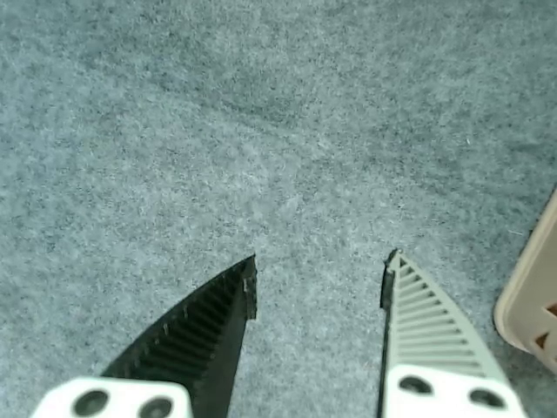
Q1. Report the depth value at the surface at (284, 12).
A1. 18.0 centimetres

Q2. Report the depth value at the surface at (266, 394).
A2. 20.4 centimetres

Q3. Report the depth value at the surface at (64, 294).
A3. 20.5 centimetres

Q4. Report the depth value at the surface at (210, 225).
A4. 19.6 centimetres

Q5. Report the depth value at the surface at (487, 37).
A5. 17.7 centimetres

